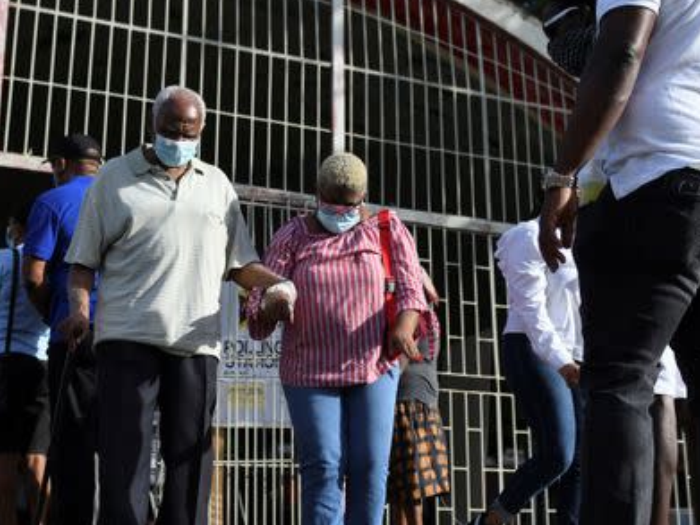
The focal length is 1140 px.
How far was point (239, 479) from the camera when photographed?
24.9ft

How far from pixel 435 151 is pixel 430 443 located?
2967 mm

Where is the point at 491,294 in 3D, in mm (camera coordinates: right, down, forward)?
(1113, 256, 9108)

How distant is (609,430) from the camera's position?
293 centimetres

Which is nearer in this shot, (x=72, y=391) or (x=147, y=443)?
(x=147, y=443)

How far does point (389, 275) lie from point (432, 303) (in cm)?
63

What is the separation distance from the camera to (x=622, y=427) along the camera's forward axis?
2.93 m

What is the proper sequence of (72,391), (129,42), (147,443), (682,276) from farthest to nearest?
(129,42)
(72,391)
(147,443)
(682,276)

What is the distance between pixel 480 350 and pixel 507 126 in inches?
77.0

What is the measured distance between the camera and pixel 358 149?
9.11 metres

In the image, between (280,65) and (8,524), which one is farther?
(280,65)

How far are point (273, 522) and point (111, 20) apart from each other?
3.75 m

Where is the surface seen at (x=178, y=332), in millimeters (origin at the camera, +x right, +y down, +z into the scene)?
(-678, 275, 4460)

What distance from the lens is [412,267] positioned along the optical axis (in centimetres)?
529

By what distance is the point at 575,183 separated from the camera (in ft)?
11.3

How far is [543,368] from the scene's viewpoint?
18.0 feet

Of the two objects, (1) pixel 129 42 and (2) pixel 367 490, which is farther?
(1) pixel 129 42

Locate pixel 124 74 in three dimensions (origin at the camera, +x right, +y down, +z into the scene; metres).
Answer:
(-1.68, -1.40, 8.43)

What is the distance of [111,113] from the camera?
8650 millimetres

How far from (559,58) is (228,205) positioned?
5.25ft

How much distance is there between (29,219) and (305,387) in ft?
5.35

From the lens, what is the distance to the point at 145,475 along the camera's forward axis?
4357 mm

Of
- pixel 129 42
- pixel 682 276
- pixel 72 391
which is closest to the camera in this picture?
pixel 682 276
